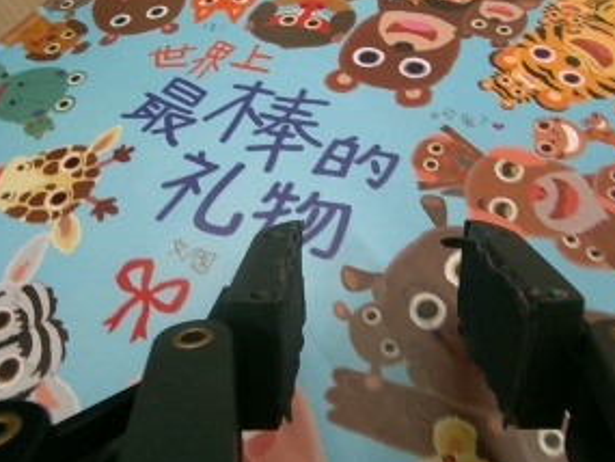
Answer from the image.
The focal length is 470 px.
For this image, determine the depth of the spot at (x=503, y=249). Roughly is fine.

3 inches.

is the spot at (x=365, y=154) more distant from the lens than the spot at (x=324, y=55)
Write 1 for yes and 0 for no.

0

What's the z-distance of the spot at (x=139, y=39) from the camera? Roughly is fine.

8 inches.

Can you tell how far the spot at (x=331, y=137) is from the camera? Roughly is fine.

6 inches.

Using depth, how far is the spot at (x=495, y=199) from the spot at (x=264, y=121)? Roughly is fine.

3 inches.

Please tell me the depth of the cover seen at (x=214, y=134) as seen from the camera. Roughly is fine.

6 inches.

